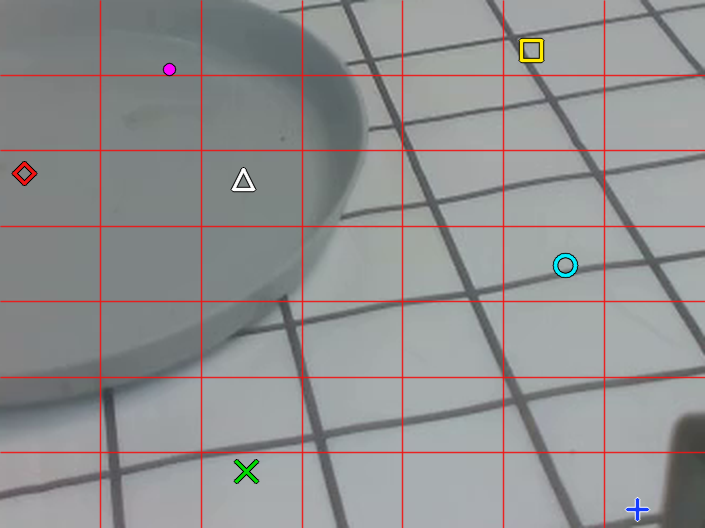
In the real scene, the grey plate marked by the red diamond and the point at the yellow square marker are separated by 184 millimeters, point to point.
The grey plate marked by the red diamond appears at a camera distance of 402 millimeters.
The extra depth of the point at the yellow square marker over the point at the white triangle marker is 67 millimeters.
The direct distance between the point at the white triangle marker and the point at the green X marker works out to 115 millimeters.
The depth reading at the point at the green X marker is 311 millimeters.
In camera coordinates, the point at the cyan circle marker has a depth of 370 millimeters.
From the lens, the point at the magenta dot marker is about 448 millimeters away.
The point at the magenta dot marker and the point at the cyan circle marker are 162 millimeters apart.
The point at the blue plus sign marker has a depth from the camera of 300 millimeters.
